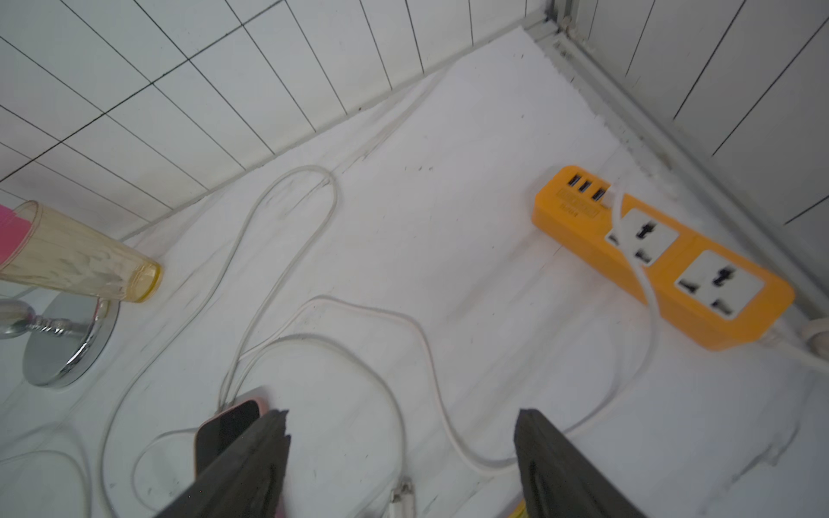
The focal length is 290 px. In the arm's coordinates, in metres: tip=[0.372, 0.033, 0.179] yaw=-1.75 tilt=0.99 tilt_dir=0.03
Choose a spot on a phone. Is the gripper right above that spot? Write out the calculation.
Phone: pixel (220, 430)
Going straight down, the gripper lands at: (469, 425)
Offset right in the image ≈ -0.239 m
Offset up in the image ≈ -0.005 m
Image right, in the arm's axes = (cos(yaw), sin(yaw)) = (cos(-1.75), sin(-1.75)) = (-0.178, -0.984)
Image up, in the arm's axes = (-sin(yaw), cos(yaw)) = (0.984, -0.178)
Move = offset right * image right + offset up * image up = -0.239 * (-0.178, -0.984) + (-0.005) * (0.984, -0.178) = (0.038, 0.236) m
Goal = tip + move = (0.372, 0.033) + (0.038, 0.236) = (0.410, 0.269) m
Distance to move = sqrt(0.038^2 + 0.236^2) = 0.239 m
Lined up (within 0.02 m)? 0.239 >= 0.02, so no
